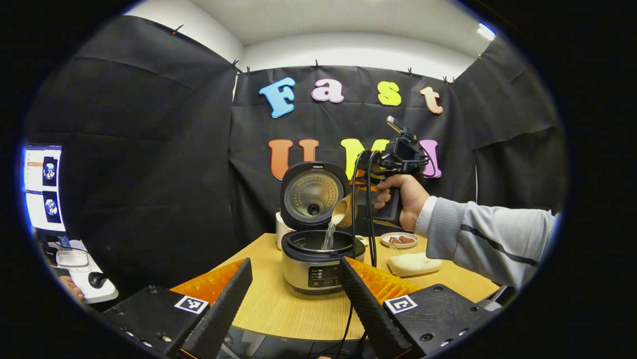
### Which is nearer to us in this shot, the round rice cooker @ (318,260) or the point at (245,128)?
The round rice cooker @ (318,260).

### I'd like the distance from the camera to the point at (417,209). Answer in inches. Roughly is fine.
Approx. 10 inches.

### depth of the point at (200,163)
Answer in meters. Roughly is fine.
Approx. 0.83 meters.

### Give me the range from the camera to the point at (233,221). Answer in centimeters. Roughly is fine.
Approx. 103 centimeters.

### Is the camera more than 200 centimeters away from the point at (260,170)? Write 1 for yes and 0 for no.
0

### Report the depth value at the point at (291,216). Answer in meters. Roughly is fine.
Approx. 0.55 meters.

